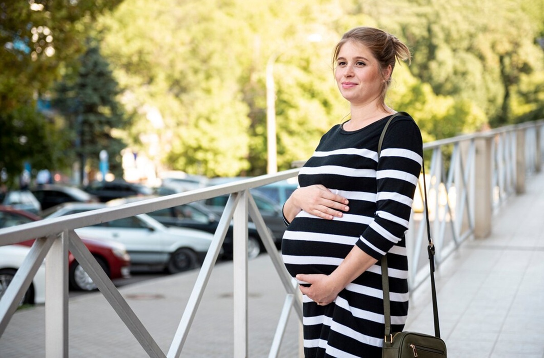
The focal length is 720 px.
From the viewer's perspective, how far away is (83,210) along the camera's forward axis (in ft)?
47.9

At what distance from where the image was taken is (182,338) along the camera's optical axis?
259 cm

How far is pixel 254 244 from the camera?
628 inches

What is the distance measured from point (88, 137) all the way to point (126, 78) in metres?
9.99

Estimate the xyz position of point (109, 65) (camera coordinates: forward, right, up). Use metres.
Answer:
(35.09, -7.90, 5.53)

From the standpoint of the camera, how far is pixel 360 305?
2.24 meters

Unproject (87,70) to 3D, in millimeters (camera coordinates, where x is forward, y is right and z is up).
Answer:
(34312, -8756, 5167)

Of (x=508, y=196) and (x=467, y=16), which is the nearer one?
(x=508, y=196)

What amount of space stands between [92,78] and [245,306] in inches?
1295

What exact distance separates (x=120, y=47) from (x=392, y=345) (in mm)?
44334

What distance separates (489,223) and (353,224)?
265 inches

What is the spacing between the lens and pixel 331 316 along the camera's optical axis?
2330 millimetres

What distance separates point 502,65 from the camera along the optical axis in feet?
162

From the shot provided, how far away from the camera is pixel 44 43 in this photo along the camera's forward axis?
13.4 m

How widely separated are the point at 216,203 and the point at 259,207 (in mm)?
2037

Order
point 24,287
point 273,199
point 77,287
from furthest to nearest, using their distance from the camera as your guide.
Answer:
point 273,199, point 77,287, point 24,287

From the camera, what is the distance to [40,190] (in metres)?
26.2

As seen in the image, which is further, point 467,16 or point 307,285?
point 467,16

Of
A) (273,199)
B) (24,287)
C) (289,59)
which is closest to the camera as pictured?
(24,287)

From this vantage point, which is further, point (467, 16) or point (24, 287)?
point (467, 16)

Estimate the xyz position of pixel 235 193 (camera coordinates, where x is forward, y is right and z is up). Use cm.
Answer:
(305, -16, -6)

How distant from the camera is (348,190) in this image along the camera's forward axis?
2.27 meters

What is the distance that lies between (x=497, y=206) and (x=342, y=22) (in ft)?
110
